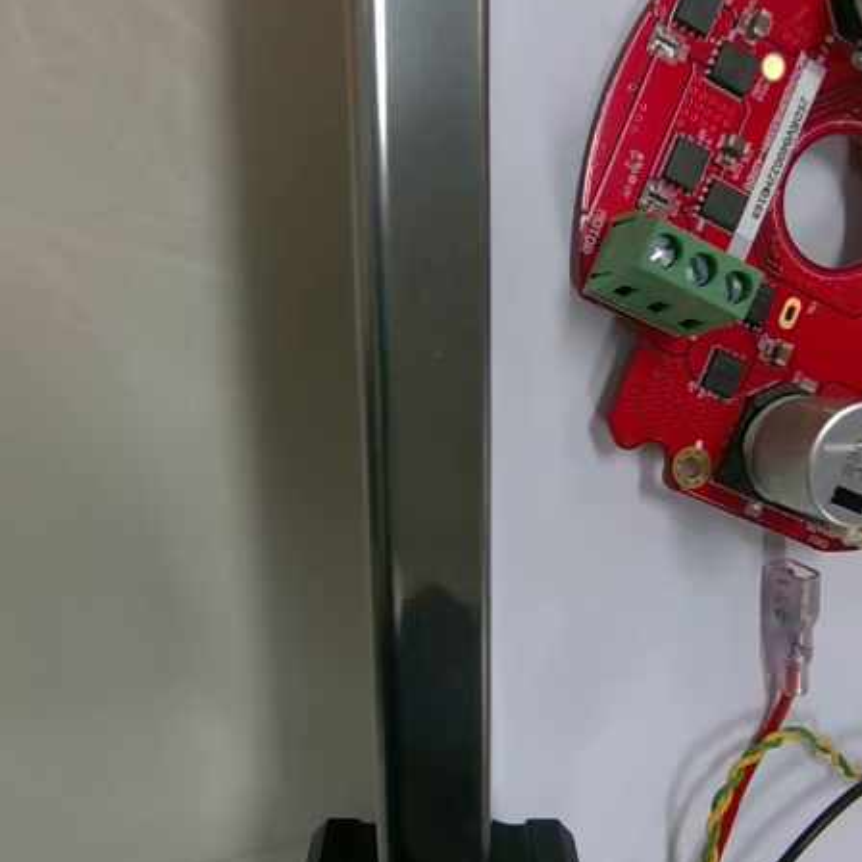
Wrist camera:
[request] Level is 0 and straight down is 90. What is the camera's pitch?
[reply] 69°
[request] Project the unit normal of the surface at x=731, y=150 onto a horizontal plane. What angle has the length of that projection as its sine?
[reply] 6°
